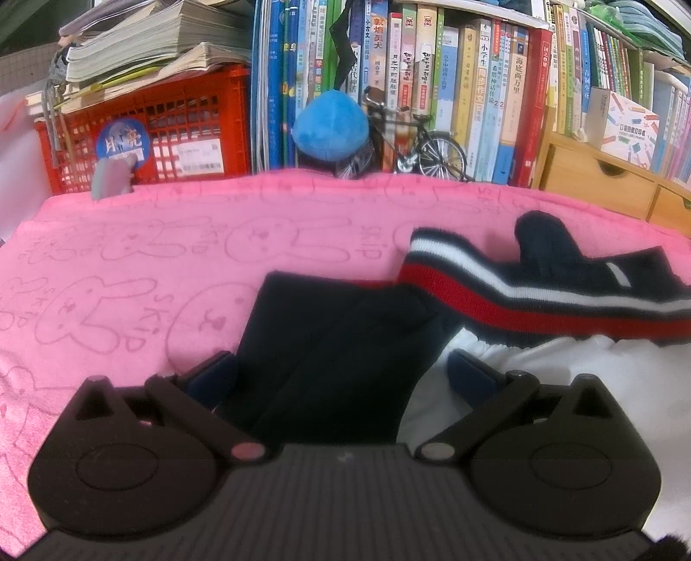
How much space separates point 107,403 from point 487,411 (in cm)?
10.5

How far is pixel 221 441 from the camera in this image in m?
0.064

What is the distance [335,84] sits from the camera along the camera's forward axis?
0.309 metres

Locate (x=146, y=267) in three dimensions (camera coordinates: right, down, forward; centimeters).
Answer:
(-15.0, -0.9, 21.1)

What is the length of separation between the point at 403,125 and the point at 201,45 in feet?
0.798

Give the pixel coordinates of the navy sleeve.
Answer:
[328, 345]

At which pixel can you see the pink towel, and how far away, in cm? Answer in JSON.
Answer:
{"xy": [151, 259], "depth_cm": 21.8}

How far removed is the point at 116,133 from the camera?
0.304m

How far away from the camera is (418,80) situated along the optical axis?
32.6 cm

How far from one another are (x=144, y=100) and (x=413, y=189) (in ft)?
1.083

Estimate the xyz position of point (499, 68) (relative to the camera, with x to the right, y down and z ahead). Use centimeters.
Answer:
(19.2, -26.3, 30.4)

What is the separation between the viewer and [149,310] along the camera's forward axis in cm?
17.7

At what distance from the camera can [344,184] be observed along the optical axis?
0.328 metres

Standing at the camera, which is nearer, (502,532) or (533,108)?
(502,532)

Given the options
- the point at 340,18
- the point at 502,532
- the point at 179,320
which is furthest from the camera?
the point at 340,18

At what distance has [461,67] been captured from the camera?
1.043 ft

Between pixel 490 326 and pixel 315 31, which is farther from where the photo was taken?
pixel 315 31

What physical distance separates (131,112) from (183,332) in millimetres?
312

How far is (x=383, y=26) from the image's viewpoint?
11.08 inches
